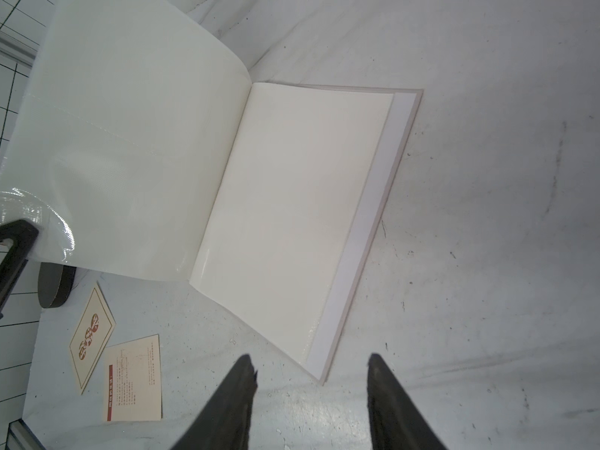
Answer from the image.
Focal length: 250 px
1. How far is the spot at pixel [216, 330] from the spot at pixel [9, 263]? (in millimetres) A rough figure will do. Leave out the unit.
175
2. Nearer to camera: the spot at pixel [9, 263], or the spot at pixel [55, 311]?
spot at pixel [9, 263]
3. How far is the spot at pixel [262, 216] from me, looking through this camera? (in millimetres) A rough figure will do. Leave out the unit.
268
4. Please estimate how far the spot at pixel [225, 113] lies from the spot at pixel [129, 330]. (in millimetres) A rough figure will do. Leave out the unit.
317
5. Quick one: depth of the spot at pixel [225, 113]? (in millimetres) A rough figure will do. Leave out the unit.
294
6. Using depth, how far is the spot at pixel [262, 216] from the spot at pixel [55, 311]? (in millimetres) A rough figure will do. Leave out the unit.
536
7. Does the spot at pixel [216, 330] appear closer to the camera than the spot at pixel [311, 323] in this picture? (Y/N)
N
